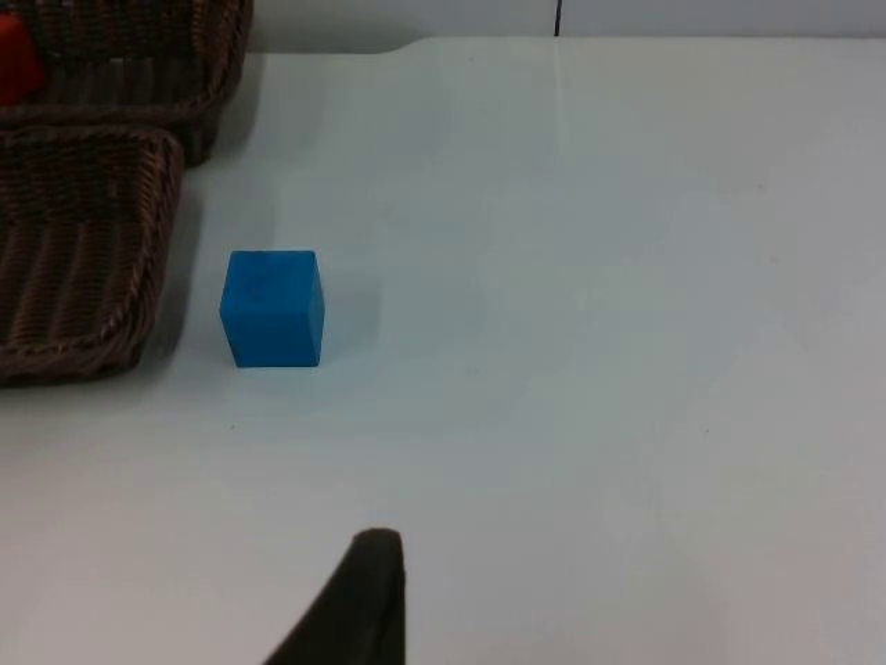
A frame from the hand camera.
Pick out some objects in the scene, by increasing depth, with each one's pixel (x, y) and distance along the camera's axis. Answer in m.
blue cube: [273, 309], 0.463 m
brown wicker basket: [87, 214], 0.565 m
brown wicker basket: [173, 65], 0.680 m

